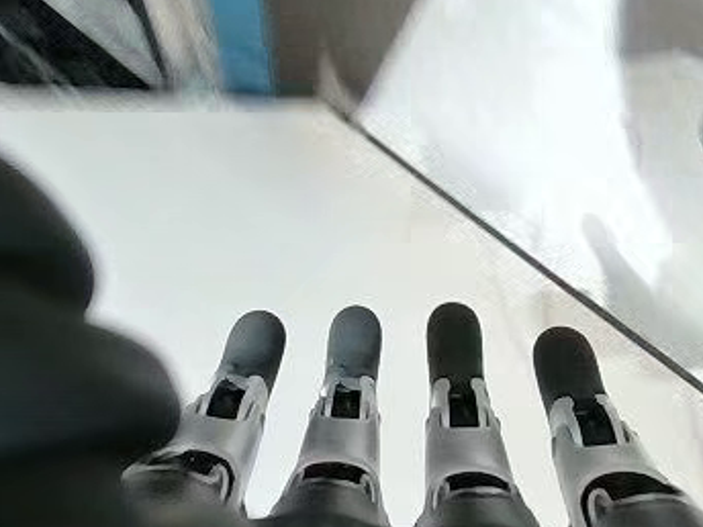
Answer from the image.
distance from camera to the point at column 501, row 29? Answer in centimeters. The depth is 53.9 centimeters.
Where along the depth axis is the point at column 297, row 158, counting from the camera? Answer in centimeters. The point at column 297, row 158 sits about 43.3 centimeters away.
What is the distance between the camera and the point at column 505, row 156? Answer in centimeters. 55.4 centimeters, roughly.
